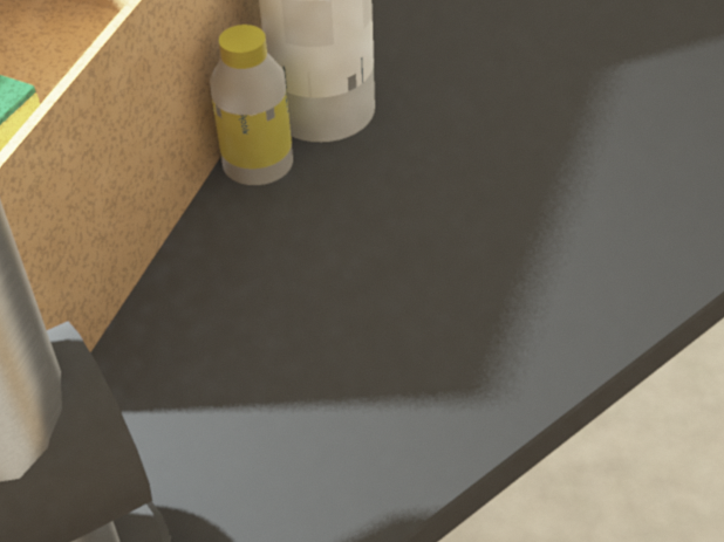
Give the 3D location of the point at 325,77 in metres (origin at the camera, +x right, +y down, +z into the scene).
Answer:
(-0.025, -0.131, 0.816)

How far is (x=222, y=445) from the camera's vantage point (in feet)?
2.227

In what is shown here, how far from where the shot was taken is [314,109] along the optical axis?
83.6 cm

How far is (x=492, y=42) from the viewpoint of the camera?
932mm

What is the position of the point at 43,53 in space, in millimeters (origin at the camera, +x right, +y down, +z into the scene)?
(-248, -170, 937)

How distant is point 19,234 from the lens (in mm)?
623

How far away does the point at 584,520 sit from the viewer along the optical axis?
1.673m

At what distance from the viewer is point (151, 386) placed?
0.709 metres

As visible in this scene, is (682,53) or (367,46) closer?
(367,46)

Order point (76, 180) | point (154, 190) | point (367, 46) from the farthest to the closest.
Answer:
1. point (367, 46)
2. point (154, 190)
3. point (76, 180)

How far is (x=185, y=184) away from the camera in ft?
2.639

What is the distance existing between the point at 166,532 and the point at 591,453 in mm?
1231

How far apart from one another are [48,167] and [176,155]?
0.154m

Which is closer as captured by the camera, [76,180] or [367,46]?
[76,180]

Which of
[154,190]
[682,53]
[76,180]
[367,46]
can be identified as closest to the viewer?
[76,180]

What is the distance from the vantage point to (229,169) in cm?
82.8

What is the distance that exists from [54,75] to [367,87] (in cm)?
25.0

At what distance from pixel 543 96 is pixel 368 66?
138 millimetres

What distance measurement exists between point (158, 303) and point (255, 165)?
12.3 centimetres

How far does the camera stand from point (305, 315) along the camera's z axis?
2.441 feet

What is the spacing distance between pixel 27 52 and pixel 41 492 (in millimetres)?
538

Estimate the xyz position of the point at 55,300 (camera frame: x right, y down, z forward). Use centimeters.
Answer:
(-17.2, 1.6, 67.4)
